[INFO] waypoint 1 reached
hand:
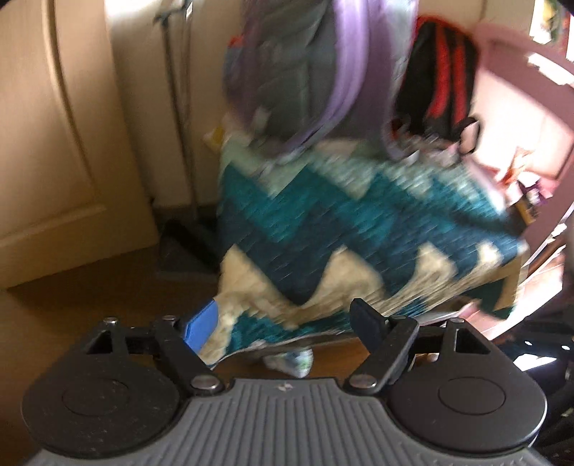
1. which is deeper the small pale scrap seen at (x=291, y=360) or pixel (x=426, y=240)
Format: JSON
{"result": "small pale scrap seen at (x=291, y=360)"}
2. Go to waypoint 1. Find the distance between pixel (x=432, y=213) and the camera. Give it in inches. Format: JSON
{"result_in": 17.4}
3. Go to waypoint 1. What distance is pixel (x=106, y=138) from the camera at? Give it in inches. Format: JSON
{"result_in": 20.3}
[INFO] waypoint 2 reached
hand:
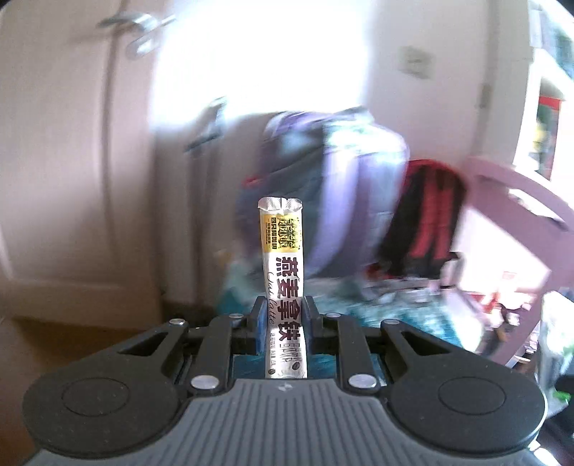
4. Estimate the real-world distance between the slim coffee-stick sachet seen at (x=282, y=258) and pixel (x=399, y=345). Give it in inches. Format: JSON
{"result_in": 3.5}
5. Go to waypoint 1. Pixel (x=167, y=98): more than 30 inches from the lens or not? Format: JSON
{"result": false}
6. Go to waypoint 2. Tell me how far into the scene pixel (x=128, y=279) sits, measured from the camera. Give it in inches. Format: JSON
{"result_in": 30.2}
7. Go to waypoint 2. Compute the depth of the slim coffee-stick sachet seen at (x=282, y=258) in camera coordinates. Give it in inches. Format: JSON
{"result_in": 6.0}
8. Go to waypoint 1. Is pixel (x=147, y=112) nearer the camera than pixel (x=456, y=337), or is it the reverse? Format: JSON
{"result": "pixel (x=456, y=337)"}
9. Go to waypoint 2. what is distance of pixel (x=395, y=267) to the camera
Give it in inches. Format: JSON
{"result_in": 28.0}
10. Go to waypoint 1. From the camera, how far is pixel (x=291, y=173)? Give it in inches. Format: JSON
{"result_in": 18.8}
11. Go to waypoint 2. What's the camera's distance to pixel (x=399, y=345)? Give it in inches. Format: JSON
{"result_in": 3.0}
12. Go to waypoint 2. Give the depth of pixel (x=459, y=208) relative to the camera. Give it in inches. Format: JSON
{"result_in": 27.6}
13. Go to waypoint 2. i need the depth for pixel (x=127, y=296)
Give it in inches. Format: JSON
{"result_in": 31.1}
